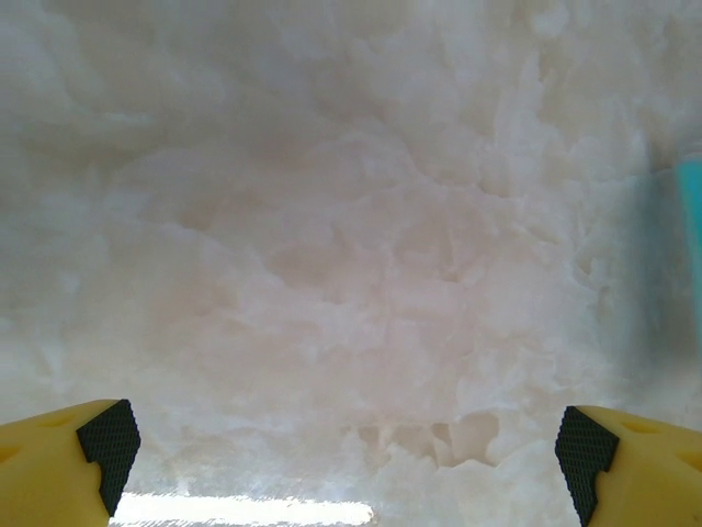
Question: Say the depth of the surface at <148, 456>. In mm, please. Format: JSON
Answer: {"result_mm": 147}

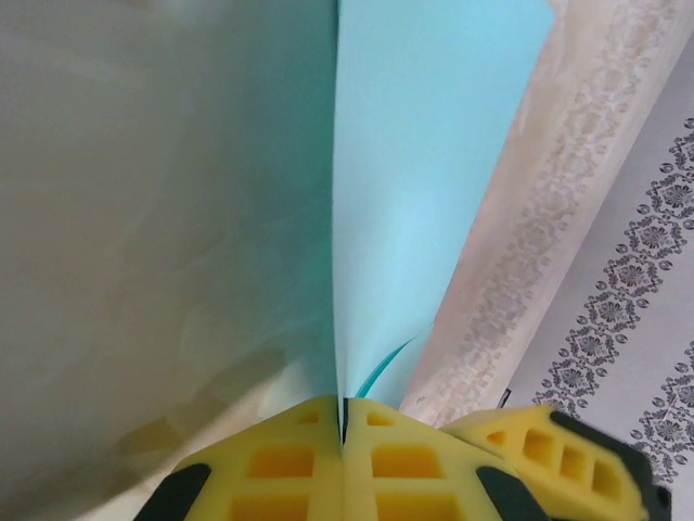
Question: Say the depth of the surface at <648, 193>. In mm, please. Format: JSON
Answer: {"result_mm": 573}

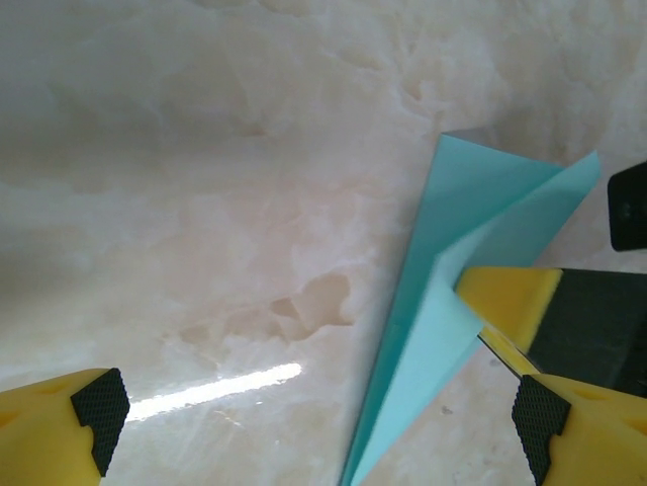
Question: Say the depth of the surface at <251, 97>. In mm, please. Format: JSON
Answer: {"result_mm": 141}

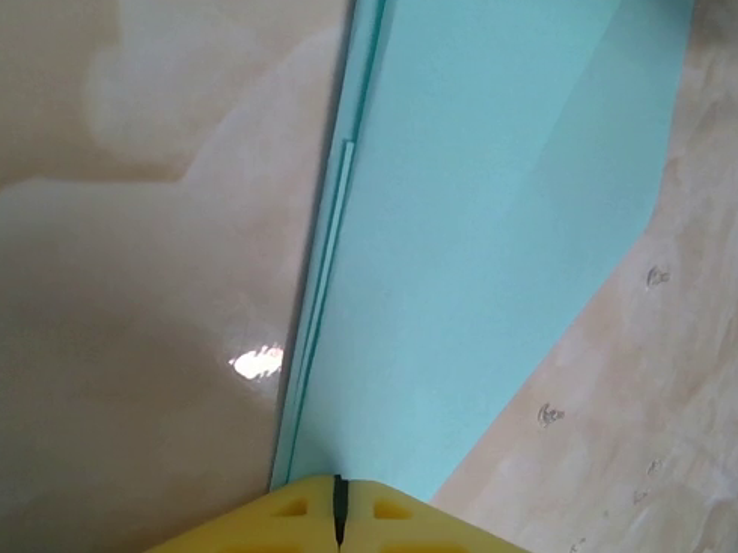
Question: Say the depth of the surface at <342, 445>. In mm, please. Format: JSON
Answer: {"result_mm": 92}

